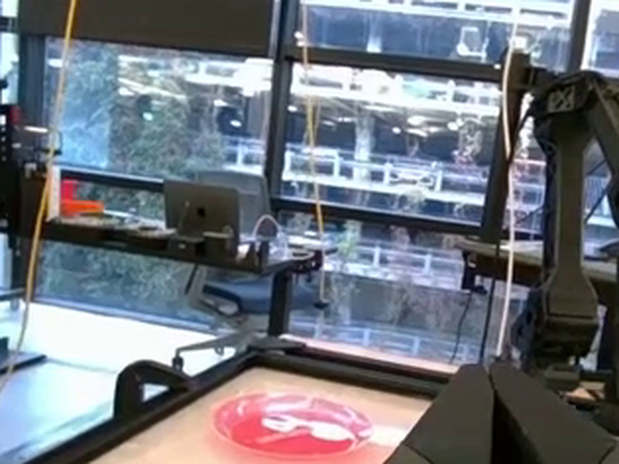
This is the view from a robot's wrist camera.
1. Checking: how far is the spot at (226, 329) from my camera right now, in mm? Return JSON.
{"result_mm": 3054}
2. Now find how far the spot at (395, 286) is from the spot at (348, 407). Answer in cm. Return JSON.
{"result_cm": 236.9}
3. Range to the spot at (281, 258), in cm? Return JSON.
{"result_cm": 231.0}
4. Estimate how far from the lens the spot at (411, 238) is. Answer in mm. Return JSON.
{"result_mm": 2999}
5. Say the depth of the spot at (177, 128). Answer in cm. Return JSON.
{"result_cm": 332.4}
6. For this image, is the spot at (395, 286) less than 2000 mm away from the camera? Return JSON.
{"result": false}
